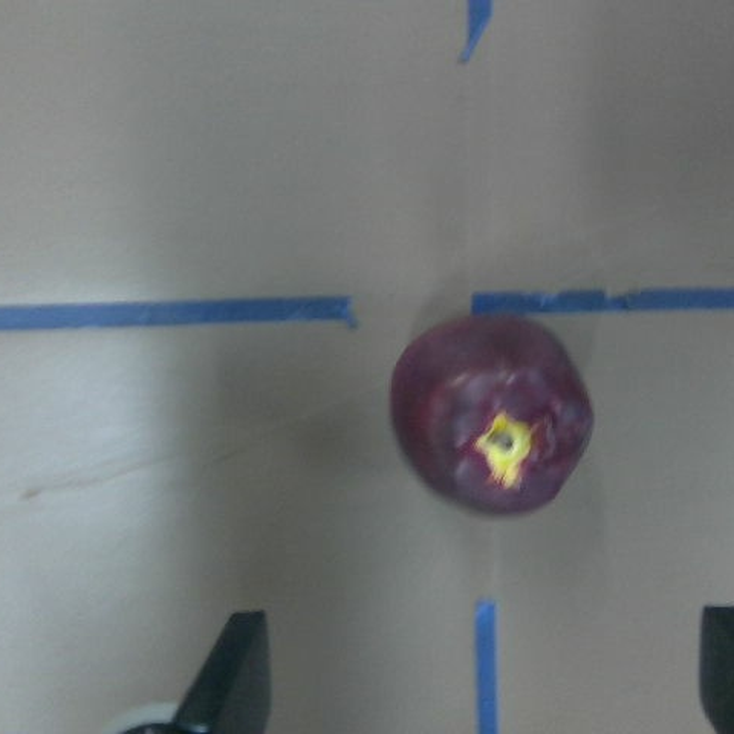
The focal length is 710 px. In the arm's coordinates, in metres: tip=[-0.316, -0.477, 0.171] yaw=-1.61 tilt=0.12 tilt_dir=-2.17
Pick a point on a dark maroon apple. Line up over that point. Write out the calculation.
Dark maroon apple: pixel (490, 405)
Going straight down, the gripper lands at: (425, 464)
Offset right in the picture ≈ 0.022 m
Offset up in the picture ≈ 0.026 m
Picture right, in the arm's axes = (cos(yaw), sin(yaw)) = (cos(-1.61), sin(-1.61)) = (-0.039, -0.999)
Picture up, in the arm's axes = (-sin(yaw), cos(yaw)) = (0.999, -0.039)
Move = offset right × picture right + offset up × picture up = 0.022 × (-0.039, -0.999) + 0.026 × (0.999, -0.039) = (0.025, -0.023) m
New position = tip + move = (-0.316, -0.477) + (0.025, -0.023) = (-0.291, -0.500) m
Length of the move = √(0.025² + (-0.023)²) = 0.034 m
Already lined up (within 0.02 m)? 0.034 ≥ 0.02, so no
